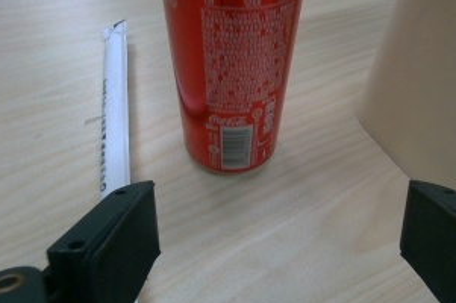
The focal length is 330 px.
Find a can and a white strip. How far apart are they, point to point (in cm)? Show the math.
Can: pixel (232, 31), depth ≈ 12.8 cm
White strip: pixel (114, 168), depth ≈ 17.8 cm
Difference in the image plane ≈ 8.6 cm
Depth difference = 17.8 − 12.8 = 5.0 cm
Distance = √(difference in the image plane² + depth difference²) = √(8.6² + 5.0²) = 9.9 cm
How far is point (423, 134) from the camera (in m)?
0.181
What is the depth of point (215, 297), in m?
0.154
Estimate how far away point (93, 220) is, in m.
0.073
